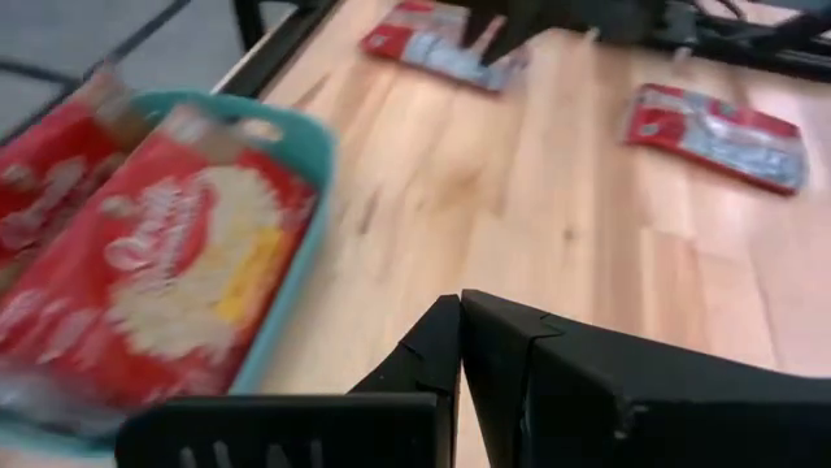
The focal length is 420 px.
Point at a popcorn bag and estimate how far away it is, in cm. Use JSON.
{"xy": [136, 303], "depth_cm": 18.3}
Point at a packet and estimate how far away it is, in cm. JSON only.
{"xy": [725, 135], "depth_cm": 40.6}
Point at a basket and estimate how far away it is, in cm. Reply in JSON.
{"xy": [301, 150], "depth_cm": 27.1}
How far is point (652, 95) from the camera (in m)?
0.436
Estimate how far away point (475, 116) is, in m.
0.407
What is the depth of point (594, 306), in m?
0.297
